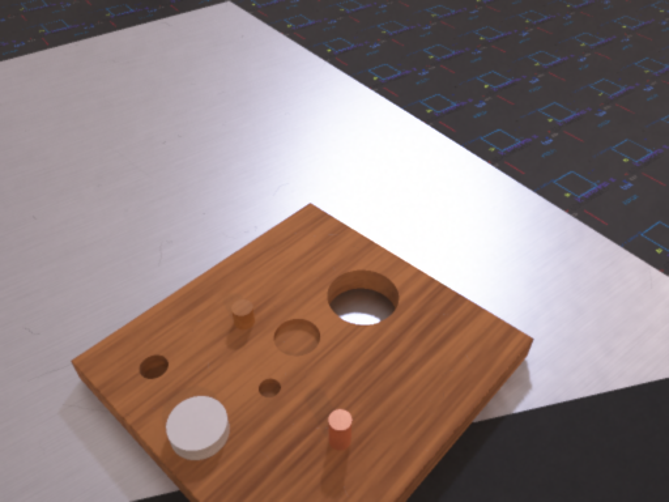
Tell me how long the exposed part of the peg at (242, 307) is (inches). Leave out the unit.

0.5

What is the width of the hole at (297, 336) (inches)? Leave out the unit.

1.0

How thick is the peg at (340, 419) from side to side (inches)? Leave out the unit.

0.4

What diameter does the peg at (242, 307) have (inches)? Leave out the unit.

0.5

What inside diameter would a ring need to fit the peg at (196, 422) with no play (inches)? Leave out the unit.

1.1

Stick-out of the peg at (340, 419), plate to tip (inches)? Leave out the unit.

0.7

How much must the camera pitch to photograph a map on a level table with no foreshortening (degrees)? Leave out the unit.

46

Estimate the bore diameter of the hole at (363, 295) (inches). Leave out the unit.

1.7

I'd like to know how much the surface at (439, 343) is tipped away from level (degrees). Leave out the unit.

0

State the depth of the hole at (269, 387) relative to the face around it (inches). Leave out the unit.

0.2

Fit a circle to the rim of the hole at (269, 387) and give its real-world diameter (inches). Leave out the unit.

0.4

